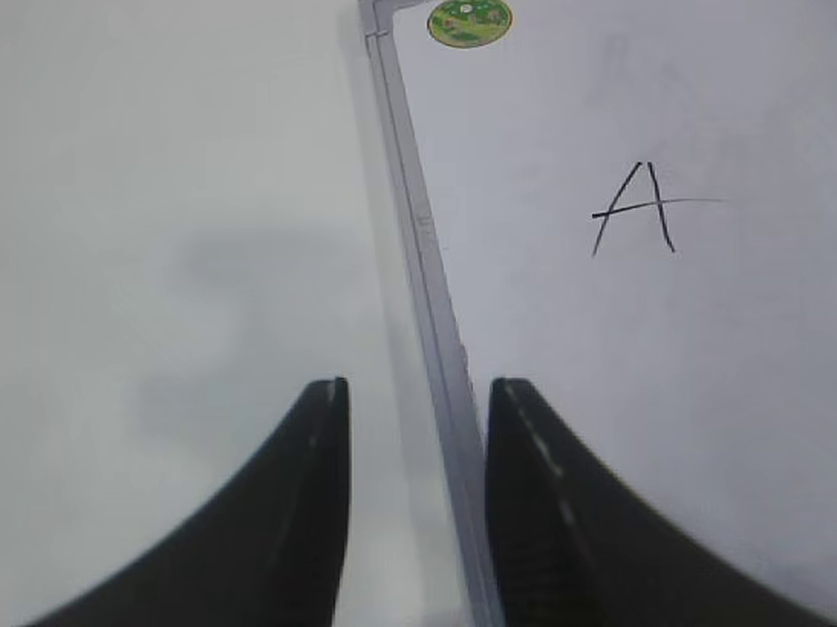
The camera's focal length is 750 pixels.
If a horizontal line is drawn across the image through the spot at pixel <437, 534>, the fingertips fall above it.
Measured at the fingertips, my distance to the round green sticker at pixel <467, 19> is 0.415 meters.
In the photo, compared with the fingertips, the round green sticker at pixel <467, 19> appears higher.
